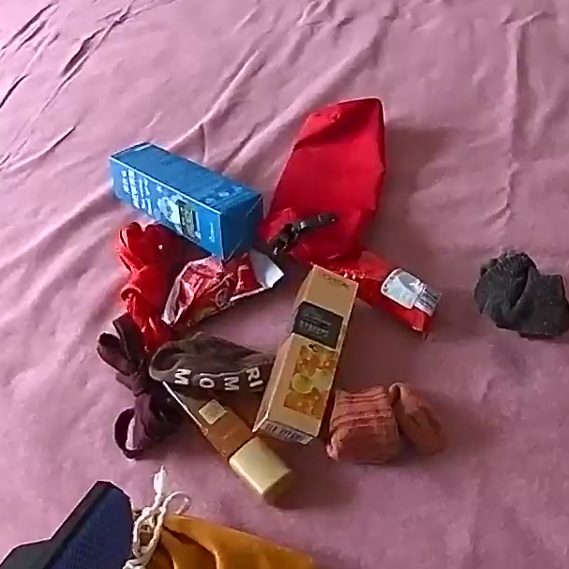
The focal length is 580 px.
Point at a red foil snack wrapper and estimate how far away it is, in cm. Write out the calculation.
Pixel: (386, 288)
Edge pixels: (340, 261), (433, 314)
Apparent size = √((433 - 340)² + (314 - 261)²) = 107 px
Actual size ≈ 8.5 cm
Distance from the camera = focal length × actual size / apparent size = 580 × 8.5 / 107 = 46.1 cm
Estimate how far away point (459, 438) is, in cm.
38.4
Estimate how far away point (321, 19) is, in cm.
67.9
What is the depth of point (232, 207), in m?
0.439
